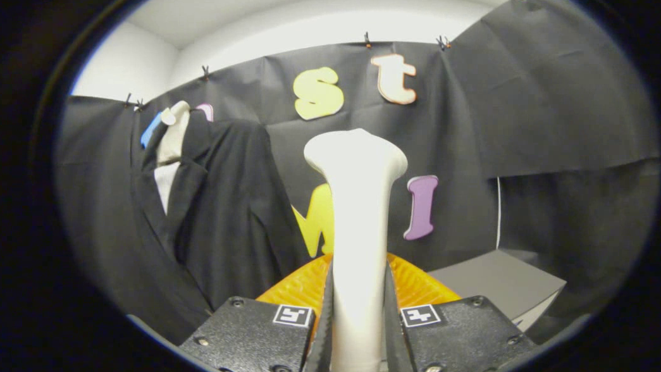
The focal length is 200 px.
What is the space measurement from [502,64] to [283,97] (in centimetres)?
84.6

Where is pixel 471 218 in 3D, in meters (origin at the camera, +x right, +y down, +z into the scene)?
(0.572, 0.168, 0.686)

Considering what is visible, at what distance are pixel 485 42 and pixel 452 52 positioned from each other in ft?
0.69

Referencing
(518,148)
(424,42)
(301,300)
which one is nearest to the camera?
(301,300)

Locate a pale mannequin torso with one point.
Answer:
(172, 138)

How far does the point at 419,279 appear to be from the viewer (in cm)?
9.3

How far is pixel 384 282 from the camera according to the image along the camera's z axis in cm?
10.1

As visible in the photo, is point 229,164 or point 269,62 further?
point 269,62

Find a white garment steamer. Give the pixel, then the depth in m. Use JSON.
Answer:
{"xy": [357, 227], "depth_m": 0.120}

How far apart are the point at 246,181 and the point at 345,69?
0.71 meters

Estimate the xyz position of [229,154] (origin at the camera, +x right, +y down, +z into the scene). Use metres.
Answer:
(-0.168, -0.055, 0.303)

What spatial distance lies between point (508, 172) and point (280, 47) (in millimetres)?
1156

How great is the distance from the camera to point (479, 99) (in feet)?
1.78

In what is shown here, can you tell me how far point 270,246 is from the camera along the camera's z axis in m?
0.29

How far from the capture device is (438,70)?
65.0 cm

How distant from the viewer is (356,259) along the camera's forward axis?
109 millimetres

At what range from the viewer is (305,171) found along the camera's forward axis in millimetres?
731

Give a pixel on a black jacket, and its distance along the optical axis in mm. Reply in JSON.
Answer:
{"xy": [224, 215], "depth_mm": 284}

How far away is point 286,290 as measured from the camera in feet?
0.30

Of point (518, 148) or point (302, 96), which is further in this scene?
point (302, 96)
